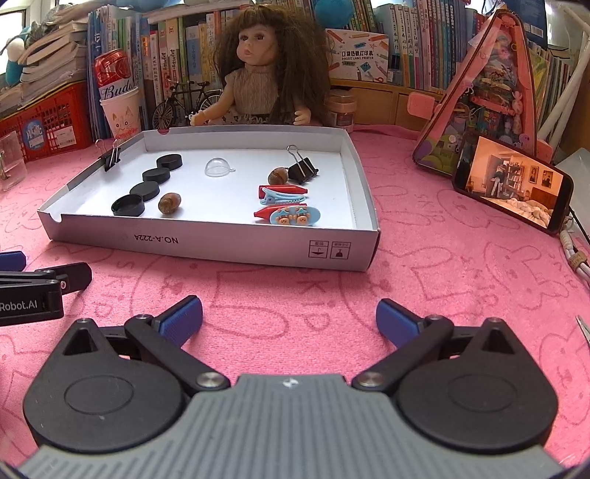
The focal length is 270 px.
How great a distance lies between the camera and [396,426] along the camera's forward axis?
0.131ft

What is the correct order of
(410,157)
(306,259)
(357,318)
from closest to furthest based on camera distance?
(357,318) → (306,259) → (410,157)

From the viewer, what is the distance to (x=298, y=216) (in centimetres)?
21.9

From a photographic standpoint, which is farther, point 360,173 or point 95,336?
point 360,173

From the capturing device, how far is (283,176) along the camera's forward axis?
27.2cm

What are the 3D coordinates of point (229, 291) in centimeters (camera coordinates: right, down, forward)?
(-4.0, 3.6, 17.0)

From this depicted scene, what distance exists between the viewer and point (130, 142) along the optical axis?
1.084 ft

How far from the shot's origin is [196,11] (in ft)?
1.190

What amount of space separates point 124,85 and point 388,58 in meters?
0.481

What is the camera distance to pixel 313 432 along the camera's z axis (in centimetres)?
4.1

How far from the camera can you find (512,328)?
0.456 ft

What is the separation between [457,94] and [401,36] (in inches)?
9.13

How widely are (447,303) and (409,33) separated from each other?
0.488 metres

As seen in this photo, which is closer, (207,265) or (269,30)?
(207,265)

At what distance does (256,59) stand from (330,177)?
8.57 inches

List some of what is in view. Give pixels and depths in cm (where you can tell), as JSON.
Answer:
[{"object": "clear half-dome", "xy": [219, 167]}, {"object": "shallow white cardboard box lid", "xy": [229, 241], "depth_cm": 17.7}, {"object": "black binder clip", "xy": [301, 171], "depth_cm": 28.7}]

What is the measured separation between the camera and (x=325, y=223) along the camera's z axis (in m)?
0.231

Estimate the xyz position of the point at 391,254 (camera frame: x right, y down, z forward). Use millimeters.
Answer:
(77, 15, 203)
